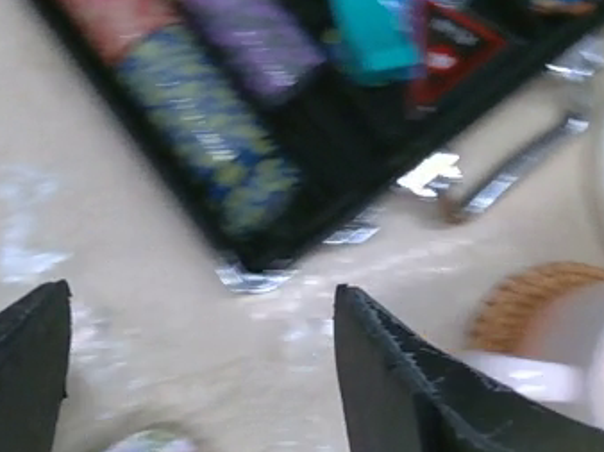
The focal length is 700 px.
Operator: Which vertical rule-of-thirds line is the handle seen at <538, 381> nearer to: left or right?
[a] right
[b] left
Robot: [a] right
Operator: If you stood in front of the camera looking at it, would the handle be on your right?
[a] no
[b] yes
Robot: [a] no
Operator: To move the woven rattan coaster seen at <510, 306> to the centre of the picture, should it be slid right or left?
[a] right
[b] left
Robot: [b] left
